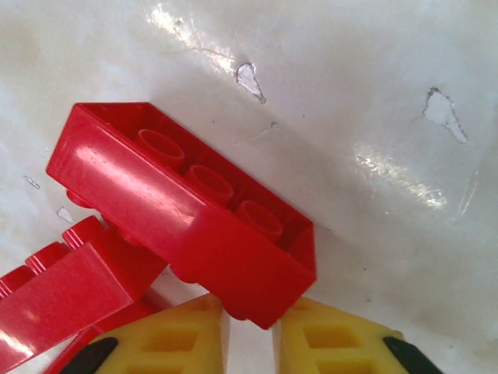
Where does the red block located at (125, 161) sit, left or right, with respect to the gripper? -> left
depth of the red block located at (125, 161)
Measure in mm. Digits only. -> 65
